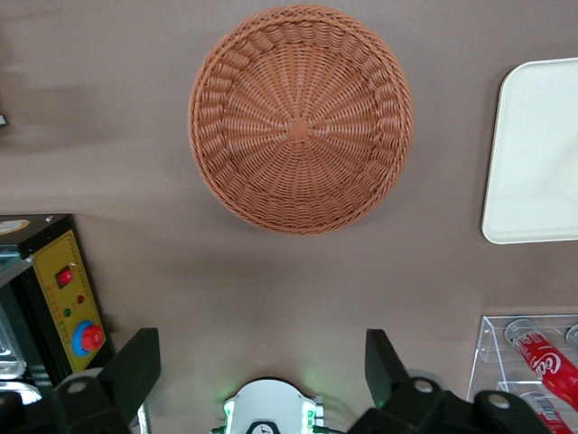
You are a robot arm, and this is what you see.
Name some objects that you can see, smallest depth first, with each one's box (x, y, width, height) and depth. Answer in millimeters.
1. brown wicker basket: [189, 5, 224, 229]; 489 mm
2. red Coca-Cola bottle: [505, 319, 73, 91]; 509 mm
3. black and yellow machine: [0, 214, 114, 183]; 524 mm
4. white rectangular tray: [482, 58, 96, 186]; 530 mm
5. clear plastic bin: [468, 315, 110, 117]; 661 mm

